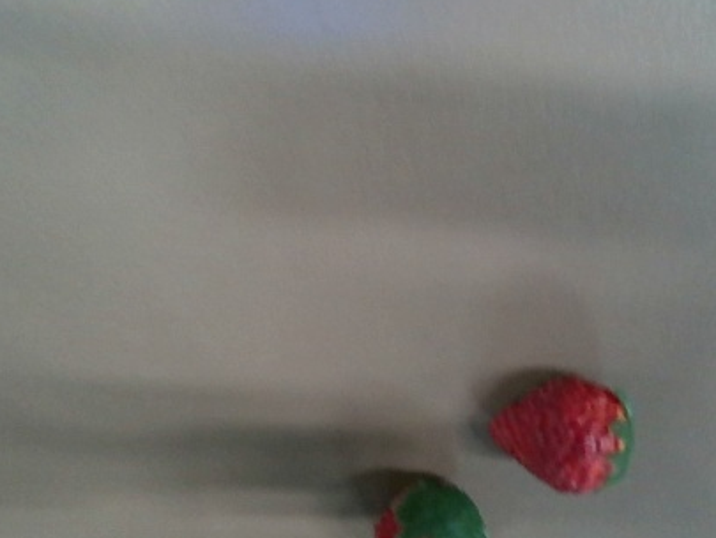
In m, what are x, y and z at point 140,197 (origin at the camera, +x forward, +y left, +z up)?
(0.171, 0.052, 0.017)

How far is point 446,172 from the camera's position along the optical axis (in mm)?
172

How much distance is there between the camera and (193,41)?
0.526ft

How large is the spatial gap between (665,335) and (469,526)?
0.257 feet

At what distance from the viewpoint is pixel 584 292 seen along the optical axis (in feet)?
0.604

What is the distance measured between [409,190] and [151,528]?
0.125m

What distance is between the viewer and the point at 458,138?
169mm

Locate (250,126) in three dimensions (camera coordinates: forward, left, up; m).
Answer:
(0.167, 0.025, 0.033)

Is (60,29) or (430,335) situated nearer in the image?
(60,29)

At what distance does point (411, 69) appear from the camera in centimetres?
16.4

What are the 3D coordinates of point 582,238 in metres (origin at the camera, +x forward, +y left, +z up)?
(0.179, -0.060, 0.008)

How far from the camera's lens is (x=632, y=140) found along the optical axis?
0.171 metres

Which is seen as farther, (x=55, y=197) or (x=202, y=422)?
(x=202, y=422)

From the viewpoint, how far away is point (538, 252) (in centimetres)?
18.0

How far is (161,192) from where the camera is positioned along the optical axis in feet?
0.560

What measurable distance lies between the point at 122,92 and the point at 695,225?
14.7 cm

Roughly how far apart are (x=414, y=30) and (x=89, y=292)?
102 millimetres

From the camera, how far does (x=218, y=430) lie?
192 millimetres

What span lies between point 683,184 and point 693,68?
0.029 metres

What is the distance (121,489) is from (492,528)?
11.3 cm

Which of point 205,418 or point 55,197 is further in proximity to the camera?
point 205,418
